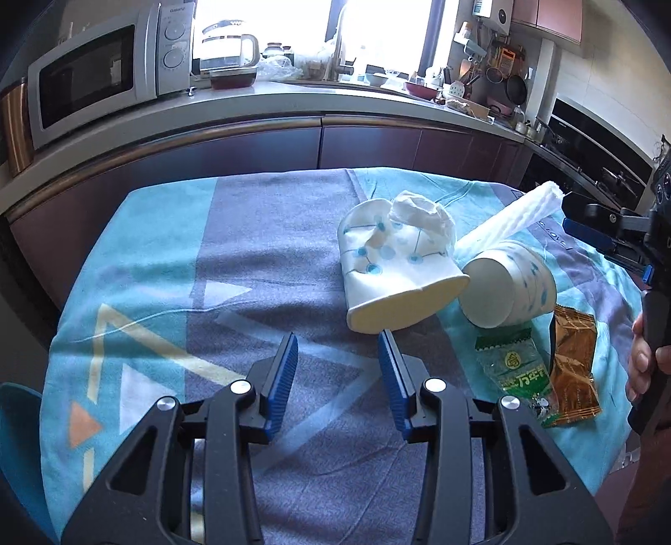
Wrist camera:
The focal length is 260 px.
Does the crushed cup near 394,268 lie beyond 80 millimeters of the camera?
Yes.
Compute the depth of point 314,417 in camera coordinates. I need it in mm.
117 millimeters.
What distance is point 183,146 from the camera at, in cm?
35.2 centimeters.
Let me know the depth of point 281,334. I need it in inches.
5.9 inches.
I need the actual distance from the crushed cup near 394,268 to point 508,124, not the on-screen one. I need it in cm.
185.3 centimeters.
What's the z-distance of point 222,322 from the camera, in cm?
14.6 centimeters.
